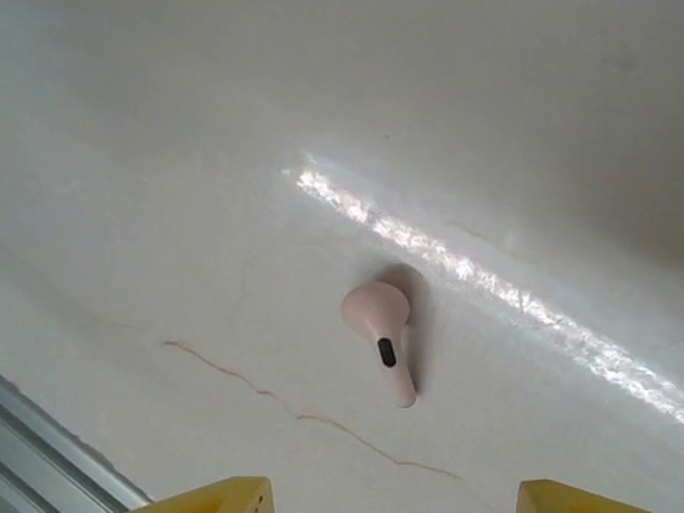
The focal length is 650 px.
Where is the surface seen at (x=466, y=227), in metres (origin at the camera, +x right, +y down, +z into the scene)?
(0.027, -0.006, 0.141)

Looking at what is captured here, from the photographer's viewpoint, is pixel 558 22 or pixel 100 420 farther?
pixel 100 420

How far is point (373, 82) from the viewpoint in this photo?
0.143 meters

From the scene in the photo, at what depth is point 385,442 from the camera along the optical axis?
170 millimetres

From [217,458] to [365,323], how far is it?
0.083 meters

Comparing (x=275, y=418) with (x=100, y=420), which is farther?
(x=100, y=420)

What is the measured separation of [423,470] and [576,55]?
10.6 centimetres

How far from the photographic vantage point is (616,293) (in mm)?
129

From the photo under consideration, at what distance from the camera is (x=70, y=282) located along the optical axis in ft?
0.697

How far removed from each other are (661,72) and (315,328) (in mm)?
100

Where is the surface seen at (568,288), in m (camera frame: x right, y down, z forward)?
(0.048, 0.007, 0.134)

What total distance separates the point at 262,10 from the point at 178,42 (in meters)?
0.026

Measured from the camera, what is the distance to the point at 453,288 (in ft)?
0.483

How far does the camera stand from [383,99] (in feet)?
0.467

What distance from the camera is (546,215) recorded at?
0.132 metres

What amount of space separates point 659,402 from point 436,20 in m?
0.091

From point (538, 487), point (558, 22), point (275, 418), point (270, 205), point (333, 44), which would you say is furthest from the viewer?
point (275, 418)

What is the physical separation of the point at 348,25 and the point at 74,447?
7.25 inches

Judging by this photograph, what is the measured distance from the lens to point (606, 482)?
0.142 meters

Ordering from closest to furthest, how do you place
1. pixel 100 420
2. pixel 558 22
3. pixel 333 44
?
pixel 558 22 < pixel 333 44 < pixel 100 420

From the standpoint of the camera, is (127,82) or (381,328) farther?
(127,82)

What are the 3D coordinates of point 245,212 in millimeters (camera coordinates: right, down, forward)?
(-25, -11, 170)

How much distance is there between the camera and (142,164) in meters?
0.183
